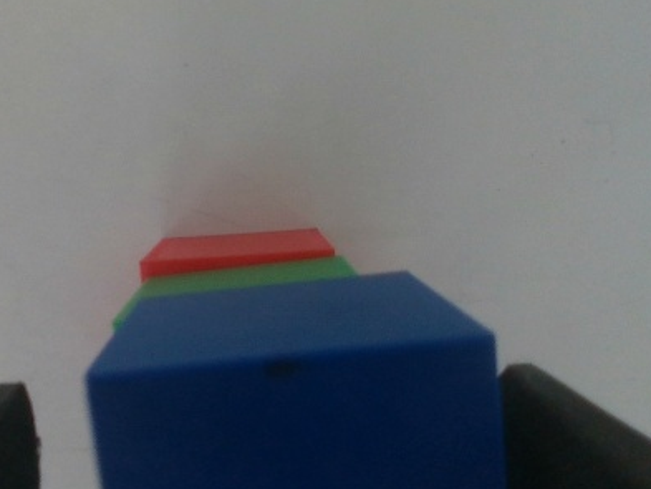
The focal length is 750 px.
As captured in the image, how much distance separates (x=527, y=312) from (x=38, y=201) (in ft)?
0.51

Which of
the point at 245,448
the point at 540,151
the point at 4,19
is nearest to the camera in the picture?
the point at 245,448

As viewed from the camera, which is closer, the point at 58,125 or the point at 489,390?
the point at 489,390

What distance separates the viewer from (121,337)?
0.414 feet

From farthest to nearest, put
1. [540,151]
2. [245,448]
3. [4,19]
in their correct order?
[540,151], [4,19], [245,448]

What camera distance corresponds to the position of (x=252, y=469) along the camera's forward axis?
10.6 centimetres

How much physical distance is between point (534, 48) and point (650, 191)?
0.186ft

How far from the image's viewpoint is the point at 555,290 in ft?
0.79

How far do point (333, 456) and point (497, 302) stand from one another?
0.471ft

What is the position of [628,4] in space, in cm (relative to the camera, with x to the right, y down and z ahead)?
(9.0, -7.2, 23.5)

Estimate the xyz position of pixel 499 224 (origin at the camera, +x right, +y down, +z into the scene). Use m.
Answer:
(0.053, -0.006, 0.238)

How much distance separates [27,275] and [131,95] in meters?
0.07

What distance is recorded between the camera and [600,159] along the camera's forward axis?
0.24 m

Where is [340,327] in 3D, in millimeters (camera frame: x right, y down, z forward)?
(2, 13, 121)

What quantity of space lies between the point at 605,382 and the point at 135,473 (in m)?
0.18

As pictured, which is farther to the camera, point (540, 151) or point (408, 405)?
point (540, 151)

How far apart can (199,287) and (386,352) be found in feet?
0.29

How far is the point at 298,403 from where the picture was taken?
107 millimetres

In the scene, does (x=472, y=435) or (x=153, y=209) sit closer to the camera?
(x=472, y=435)

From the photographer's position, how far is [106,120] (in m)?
0.22

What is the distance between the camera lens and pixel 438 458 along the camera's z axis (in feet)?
0.36

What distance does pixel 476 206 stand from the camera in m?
0.24

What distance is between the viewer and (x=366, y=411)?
0.354ft
